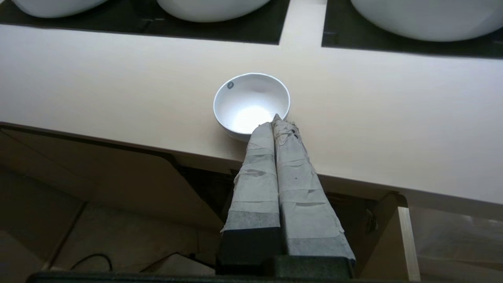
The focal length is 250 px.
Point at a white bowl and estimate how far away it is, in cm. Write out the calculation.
Pixel: (252, 96)
Endpoints: (218, 122), (282, 83)
Size in the image = sqrt((282 - 218)^2 + (122 - 83)^2) = 75 px
Physical size: about 10.8 cm
Depth = focal length * physical size / size in the image = 250 * 10.8 / 75 = 36.0 cm
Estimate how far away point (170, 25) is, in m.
0.527
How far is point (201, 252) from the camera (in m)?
1.164
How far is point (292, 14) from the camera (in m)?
0.506
